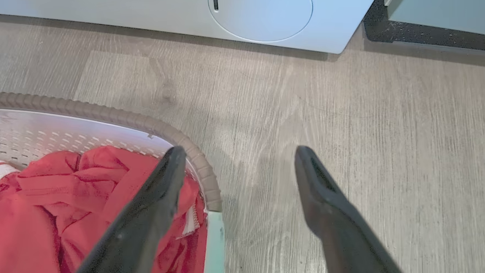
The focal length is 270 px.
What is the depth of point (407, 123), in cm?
34.7
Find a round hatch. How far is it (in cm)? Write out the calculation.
Position in the image: (259, 3)
Edge pixels: (209, 4), (312, 4)
Size in the image = 312 - 209 = 103 px
True size ≈ 10.7 cm
Depth = focal length · true size / size in the image = 270 · 10.7 / 103 = 28.0 cm
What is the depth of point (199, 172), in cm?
17.9
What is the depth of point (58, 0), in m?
0.322
